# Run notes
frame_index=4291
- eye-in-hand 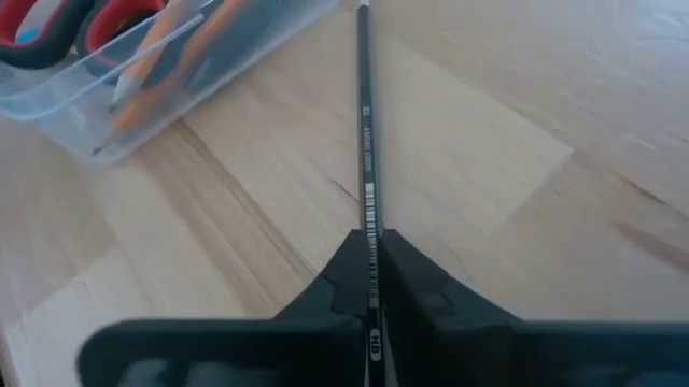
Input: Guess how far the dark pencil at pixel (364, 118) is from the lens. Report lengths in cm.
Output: Along the camera's viewing axis, the dark pencil at pixel (364, 118) is 11.7 cm out.
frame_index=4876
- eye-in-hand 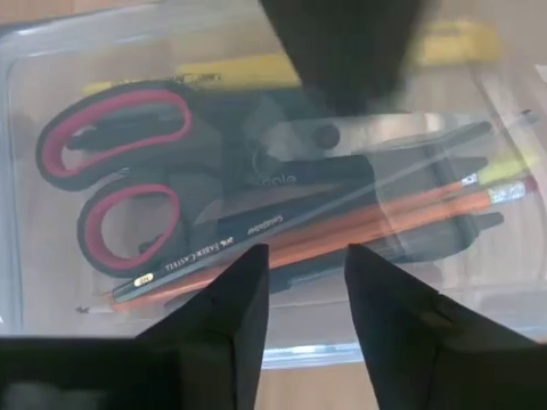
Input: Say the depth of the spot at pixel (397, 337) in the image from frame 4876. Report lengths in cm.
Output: The distance from the camera to the spot at pixel (397, 337) in the image from frame 4876 is 7.2 cm.
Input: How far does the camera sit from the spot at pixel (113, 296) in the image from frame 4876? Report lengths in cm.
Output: In camera coordinates, the spot at pixel (113, 296) in the image from frame 4876 has a depth of 16.1 cm.
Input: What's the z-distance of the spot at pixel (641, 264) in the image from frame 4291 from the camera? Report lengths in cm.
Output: The z-distance from the camera to the spot at pixel (641, 264) in the image from frame 4291 is 9.0 cm.
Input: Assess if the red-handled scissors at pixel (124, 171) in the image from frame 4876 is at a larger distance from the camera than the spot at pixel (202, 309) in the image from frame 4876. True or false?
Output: True
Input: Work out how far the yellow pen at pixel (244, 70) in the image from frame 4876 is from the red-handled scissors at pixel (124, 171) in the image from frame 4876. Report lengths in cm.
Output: The estimated distance from the red-handled scissors at pixel (124, 171) in the image from frame 4876 to the yellow pen at pixel (244, 70) in the image from frame 4876 is 7.0 cm.
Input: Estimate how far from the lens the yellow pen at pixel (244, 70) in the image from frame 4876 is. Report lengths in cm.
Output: The distance from the camera to the yellow pen at pixel (244, 70) in the image from frame 4876 comes out to 16.2 cm.
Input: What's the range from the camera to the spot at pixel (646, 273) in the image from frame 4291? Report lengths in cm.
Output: The spot at pixel (646, 273) in the image from frame 4291 has a depth from the camera of 8.9 cm.
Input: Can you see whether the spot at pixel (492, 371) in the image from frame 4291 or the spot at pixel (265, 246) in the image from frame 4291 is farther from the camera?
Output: Between the spot at pixel (492, 371) in the image from frame 4291 and the spot at pixel (265, 246) in the image from frame 4291, the object deeper in the scene is the spot at pixel (265, 246) in the image from frame 4291.
